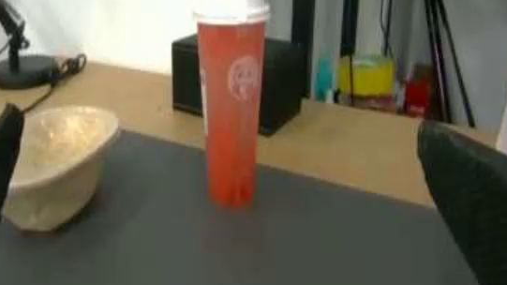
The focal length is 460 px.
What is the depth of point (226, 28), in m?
0.486
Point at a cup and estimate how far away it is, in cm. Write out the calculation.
Position in the image: (230, 103)
Edges: (200, 76), (261, 81)
Size in the image = √((261 - 200)² + (81 - 76)²) = 61 px
Actual size ≈ 7.0 cm
Distance = focal length × actual size / size in the image = 460 × 7.0 / 61 = 52.8 cm
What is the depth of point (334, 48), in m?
1.356
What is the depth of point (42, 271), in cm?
44.9
